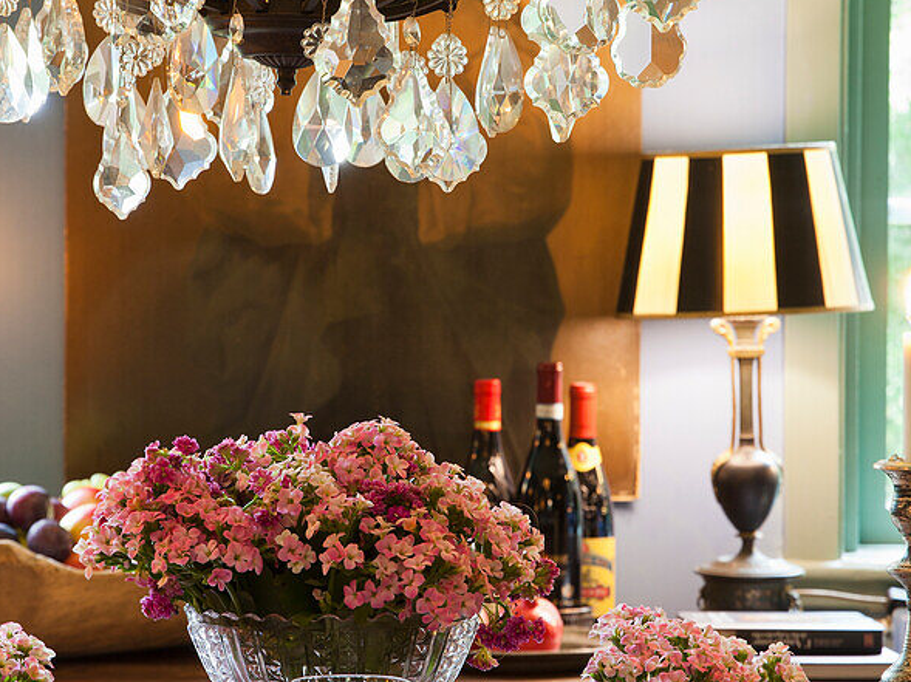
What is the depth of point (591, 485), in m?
2.60
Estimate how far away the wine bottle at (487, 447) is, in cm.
264.3
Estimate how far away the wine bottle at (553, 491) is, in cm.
261.5
